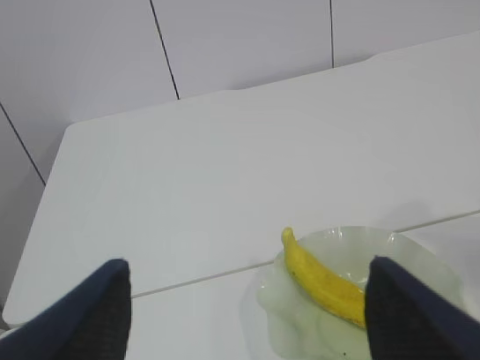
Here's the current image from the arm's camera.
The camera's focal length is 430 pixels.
Distance from the fingertips to the plate at pixel (416, 265): 44.8 cm.
